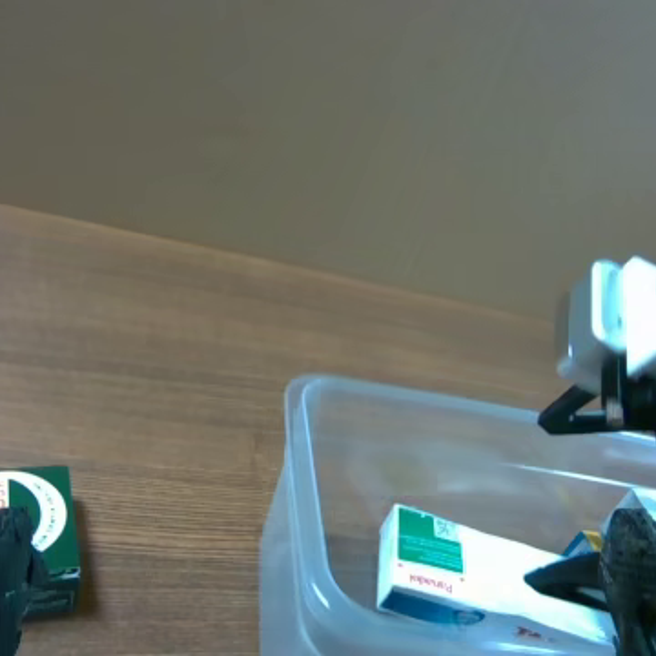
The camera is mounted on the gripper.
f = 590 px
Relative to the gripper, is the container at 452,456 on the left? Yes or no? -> no
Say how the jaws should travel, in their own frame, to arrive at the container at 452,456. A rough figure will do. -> right 7 cm; down 13 cm; forward 18 cm
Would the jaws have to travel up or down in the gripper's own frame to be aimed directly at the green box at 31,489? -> down
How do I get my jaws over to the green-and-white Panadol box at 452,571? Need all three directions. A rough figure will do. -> right 7 cm; down 17 cm; forward 14 cm
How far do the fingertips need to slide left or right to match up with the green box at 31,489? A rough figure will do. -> left 13 cm
